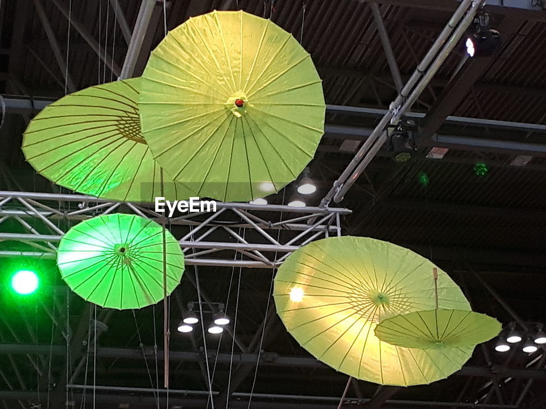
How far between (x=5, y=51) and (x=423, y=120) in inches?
182

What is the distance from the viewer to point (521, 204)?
1261 centimetres

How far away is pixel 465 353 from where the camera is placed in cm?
629

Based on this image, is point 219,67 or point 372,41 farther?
point 372,41

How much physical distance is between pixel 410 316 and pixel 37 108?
4.50 metres

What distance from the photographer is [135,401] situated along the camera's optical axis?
14.8 m

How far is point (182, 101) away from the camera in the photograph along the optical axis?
4546 millimetres

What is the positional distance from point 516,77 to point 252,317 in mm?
6979

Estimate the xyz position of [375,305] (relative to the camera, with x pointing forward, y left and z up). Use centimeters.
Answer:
(635, -79, -77)

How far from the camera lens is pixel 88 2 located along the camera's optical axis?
831 cm

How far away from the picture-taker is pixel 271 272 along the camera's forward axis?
46.1 ft

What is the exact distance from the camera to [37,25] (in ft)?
29.1

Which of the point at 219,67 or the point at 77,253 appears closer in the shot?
the point at 219,67

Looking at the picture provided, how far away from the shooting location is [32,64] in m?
9.22

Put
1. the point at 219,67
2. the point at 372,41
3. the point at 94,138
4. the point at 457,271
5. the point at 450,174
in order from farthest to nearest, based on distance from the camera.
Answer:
the point at 457,271
the point at 450,174
the point at 372,41
the point at 94,138
the point at 219,67

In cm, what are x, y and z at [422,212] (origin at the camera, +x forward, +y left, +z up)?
(1262, -227, -13)

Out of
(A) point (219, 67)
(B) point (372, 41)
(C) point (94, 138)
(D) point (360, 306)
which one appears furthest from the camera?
(B) point (372, 41)

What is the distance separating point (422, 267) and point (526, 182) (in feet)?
19.8

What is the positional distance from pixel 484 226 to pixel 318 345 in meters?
7.53

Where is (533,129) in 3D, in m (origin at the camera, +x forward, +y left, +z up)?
(9.45, -2.95, 0.85)

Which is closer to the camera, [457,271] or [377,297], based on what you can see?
[377,297]

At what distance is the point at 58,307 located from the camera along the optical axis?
43.0ft

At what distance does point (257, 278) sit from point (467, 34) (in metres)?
7.54
